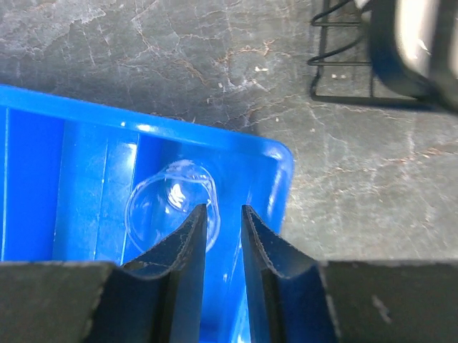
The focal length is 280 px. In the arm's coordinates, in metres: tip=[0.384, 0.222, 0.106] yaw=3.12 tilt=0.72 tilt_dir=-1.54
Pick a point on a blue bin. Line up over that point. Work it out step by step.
Blue bin: pixel (280, 168)
Going straight down, the gripper lands at: (229, 181)
Error right in the picture ≈ 0.031 m
Error up in the picture ≈ 0.022 m
Picture right, in the arm's axes = (cos(yaw), sin(yaw)) = (cos(3.12), sin(3.12)) = (-1.000, 0.022)
Picture up, in the arm's axes = (-sin(yaw), cos(yaw)) = (-0.022, -1.000)
Move = error right · picture right + error up · picture up = 0.031 · (-1.000, 0.022) + 0.022 · (-0.022, -1.000) = (-0.031, -0.021) m
Goal = tip + move = (0.384, 0.222) + (-0.031, -0.021) = (0.353, 0.201) m
Length of the move = √((-0.031)² + (-0.021)²) = 0.037 m
Already lined up (within 0.02 m)? 0.037 ≥ 0.02, so no
